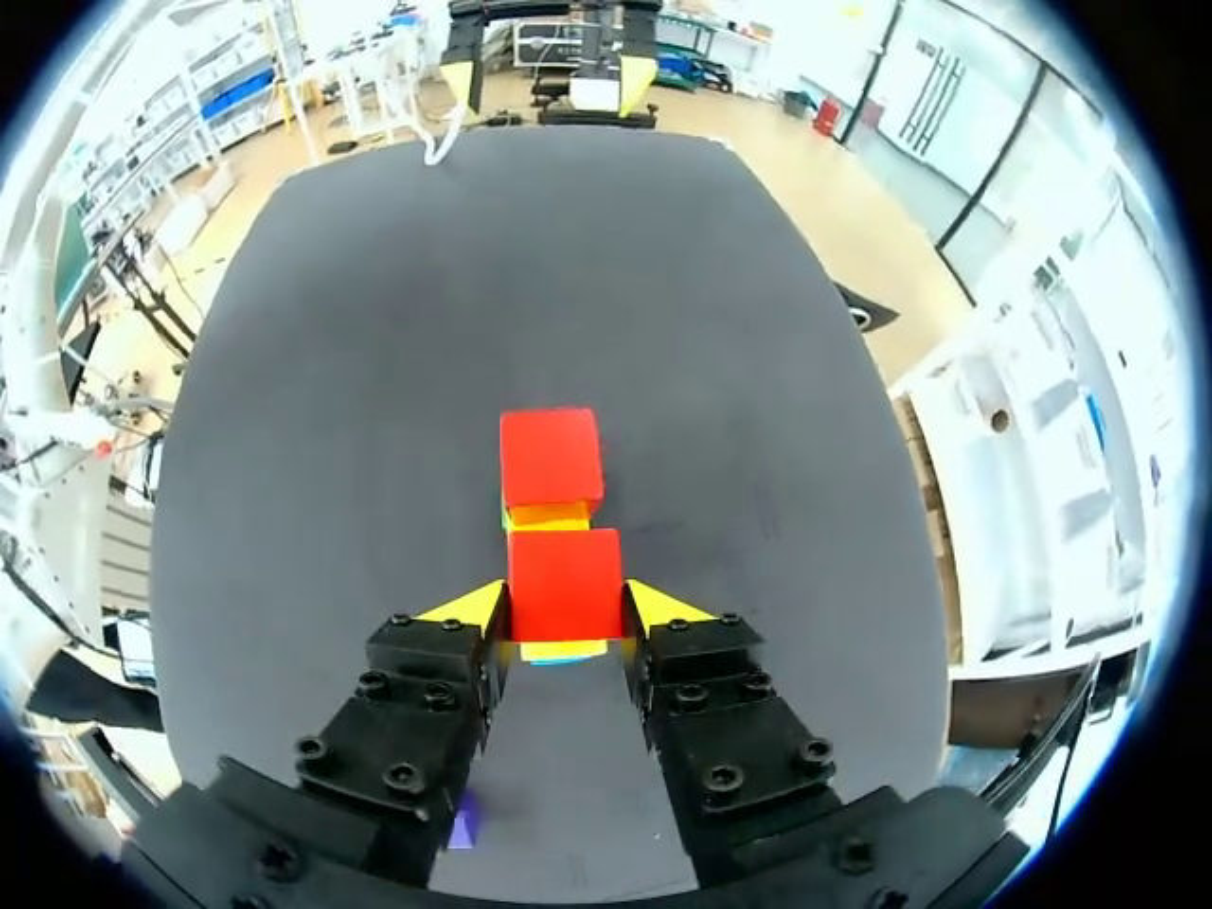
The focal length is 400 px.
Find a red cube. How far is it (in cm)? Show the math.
Pixel: (565, 572)
Edge pixels: (510, 588), (622, 583)
Apparent size = √((622 - 510)² + (588 - 583)²) = 112 px
Actual size ≈ 2.9 cm
Distance from the camera = focal length · actual size / apparent size = 400 · 2.9 / 112 = 10.4 cm
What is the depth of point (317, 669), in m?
0.18
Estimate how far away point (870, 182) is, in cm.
220.6
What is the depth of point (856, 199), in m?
1.97
